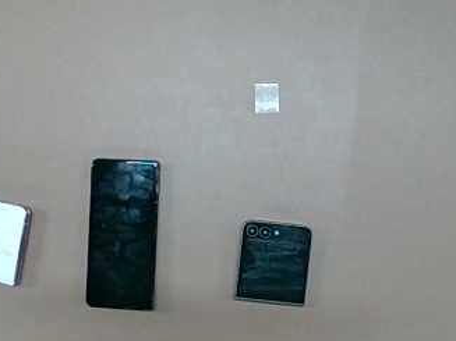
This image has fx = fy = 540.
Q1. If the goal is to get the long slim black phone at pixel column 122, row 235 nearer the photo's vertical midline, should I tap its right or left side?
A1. left

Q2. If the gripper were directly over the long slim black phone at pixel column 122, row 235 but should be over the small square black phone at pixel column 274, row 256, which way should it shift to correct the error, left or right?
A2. right

